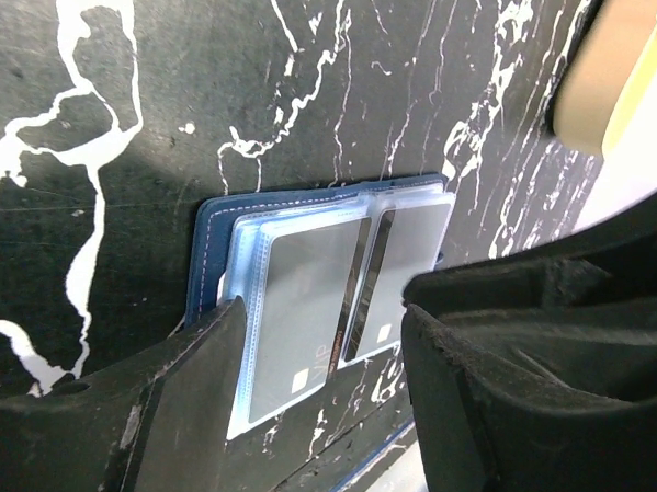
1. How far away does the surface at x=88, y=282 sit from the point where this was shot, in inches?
4.3 in
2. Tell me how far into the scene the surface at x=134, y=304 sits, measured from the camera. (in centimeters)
12.4 cm
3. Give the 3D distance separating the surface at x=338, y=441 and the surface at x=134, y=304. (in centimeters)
22.1 cm
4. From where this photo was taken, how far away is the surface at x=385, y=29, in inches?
6.2 in
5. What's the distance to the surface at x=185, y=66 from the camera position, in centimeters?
10.7 cm
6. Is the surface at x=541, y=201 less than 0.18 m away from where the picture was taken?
no
